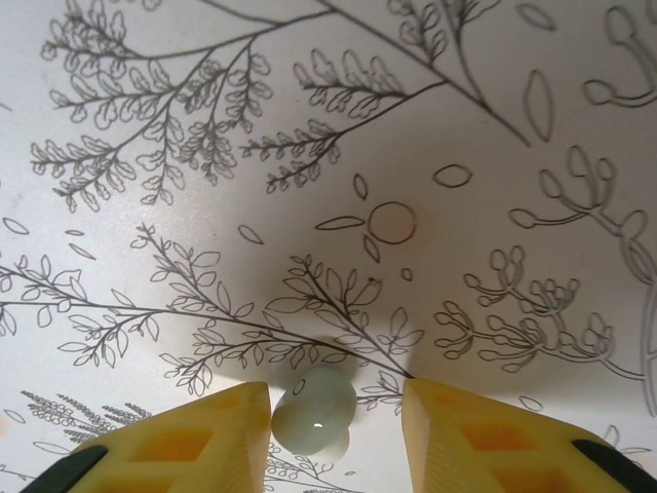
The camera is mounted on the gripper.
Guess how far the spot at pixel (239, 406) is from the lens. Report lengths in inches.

3.0 inches.

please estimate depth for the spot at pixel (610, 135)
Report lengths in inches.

2.6 inches.

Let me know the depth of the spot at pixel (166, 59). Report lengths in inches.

2.6 inches.

